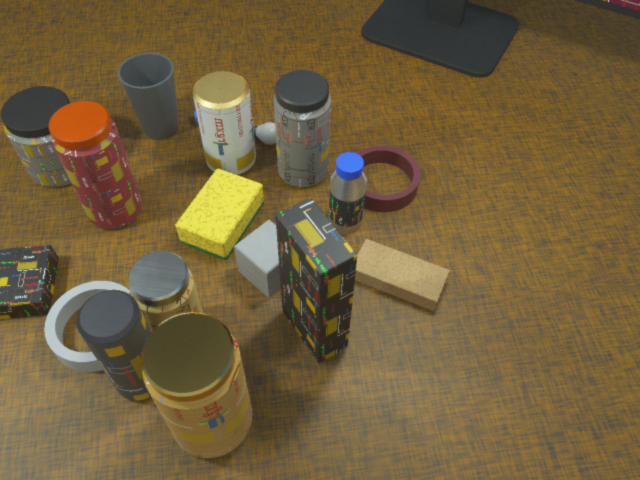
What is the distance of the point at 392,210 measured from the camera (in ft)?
2.505

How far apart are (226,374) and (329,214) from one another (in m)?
0.306

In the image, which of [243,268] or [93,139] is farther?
[243,268]

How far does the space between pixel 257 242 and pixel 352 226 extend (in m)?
0.126

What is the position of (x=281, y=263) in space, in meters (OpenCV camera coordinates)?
(-0.037, 0.023, 0.595)

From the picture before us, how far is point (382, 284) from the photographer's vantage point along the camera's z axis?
68.6 centimetres

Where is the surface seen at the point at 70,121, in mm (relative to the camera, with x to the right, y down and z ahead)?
(-260, -124, 638)

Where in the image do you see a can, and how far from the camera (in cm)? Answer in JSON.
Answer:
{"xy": [116, 339], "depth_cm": 51.3}

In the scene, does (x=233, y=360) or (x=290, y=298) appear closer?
(x=233, y=360)

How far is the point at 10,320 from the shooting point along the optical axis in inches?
26.33

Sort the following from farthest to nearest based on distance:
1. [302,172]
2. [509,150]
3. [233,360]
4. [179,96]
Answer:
[179,96] > [509,150] > [302,172] > [233,360]

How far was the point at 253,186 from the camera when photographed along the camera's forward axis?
2.425ft

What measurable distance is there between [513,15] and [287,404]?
2.490 ft

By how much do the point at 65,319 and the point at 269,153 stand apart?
33.1 centimetres

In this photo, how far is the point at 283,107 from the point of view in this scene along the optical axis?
0.687 m

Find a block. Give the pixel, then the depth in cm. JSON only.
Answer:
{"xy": [260, 258], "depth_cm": 65.8}

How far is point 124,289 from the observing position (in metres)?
0.666

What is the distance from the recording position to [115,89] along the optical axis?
2.936 ft

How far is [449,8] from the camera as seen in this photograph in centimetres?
95.8
